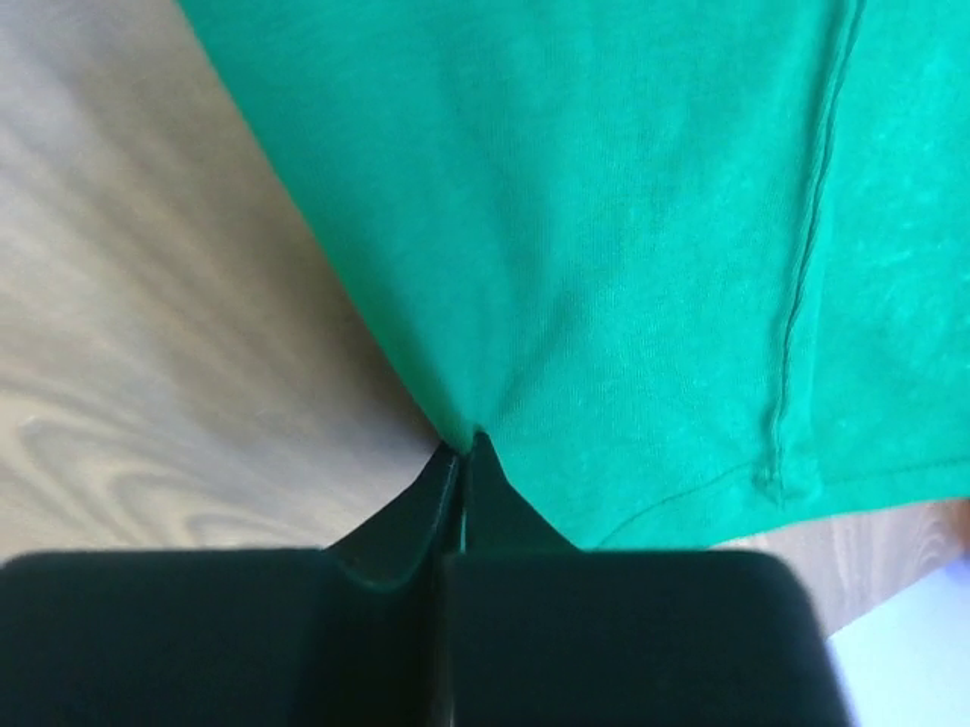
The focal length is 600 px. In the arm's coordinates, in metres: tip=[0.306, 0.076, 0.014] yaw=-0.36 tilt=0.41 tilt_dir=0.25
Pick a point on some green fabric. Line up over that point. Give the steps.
Green fabric: pixel (647, 241)
Going straight down, the gripper lands at: (461, 437)
Error right in the picture ≈ 0.046 m
Error up in the picture ≈ 0.045 m
Picture right, in the arm's axes = (cos(yaw), sin(yaw)) = (cos(-0.36), sin(-0.36)) = (0.936, -0.352)
Picture up, in the arm's axes = (-sin(yaw), cos(yaw)) = (0.352, 0.936)
Move = error right * picture right + error up * picture up = 0.046 * (0.936, -0.352) + 0.045 * (0.352, 0.936) = (0.059, 0.026) m
Goal = tip + move = (0.306, 0.076) + (0.059, 0.026) = (0.365, 0.102) m
Distance to move = sqrt(0.059^2 + 0.026^2) = 0.064 m
Already lined up (within 0.02 m)? 0.064 >= 0.02, so no
